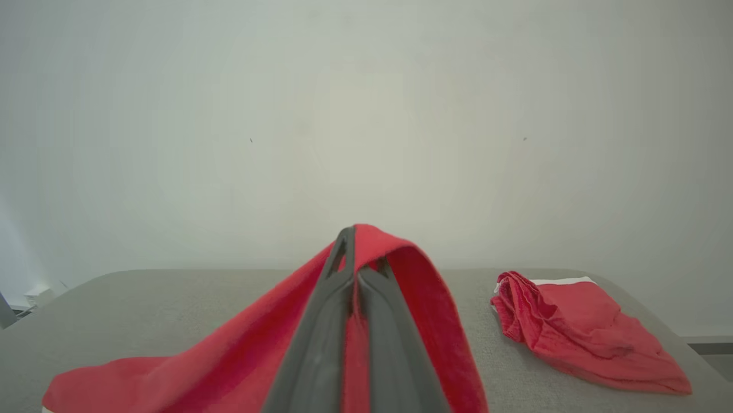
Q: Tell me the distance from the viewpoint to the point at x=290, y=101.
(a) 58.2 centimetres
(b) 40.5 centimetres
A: (a)
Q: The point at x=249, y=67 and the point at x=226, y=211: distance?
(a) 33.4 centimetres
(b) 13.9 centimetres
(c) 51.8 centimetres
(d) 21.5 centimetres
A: (a)
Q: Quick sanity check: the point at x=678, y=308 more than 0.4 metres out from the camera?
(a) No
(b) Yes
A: (b)
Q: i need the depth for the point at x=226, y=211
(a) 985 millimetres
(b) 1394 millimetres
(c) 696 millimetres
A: (c)
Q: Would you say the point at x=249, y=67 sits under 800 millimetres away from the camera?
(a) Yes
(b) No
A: (a)
